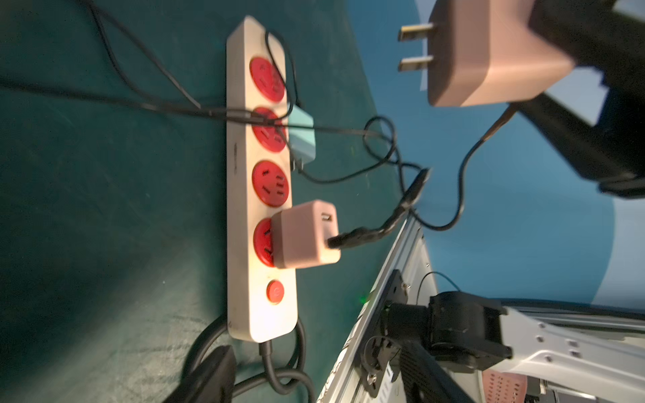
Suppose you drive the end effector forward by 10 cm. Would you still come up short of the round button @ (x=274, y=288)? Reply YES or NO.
NO.

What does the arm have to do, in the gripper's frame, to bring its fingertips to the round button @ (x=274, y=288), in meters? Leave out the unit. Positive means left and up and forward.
(+0.033, -0.034, +0.065)

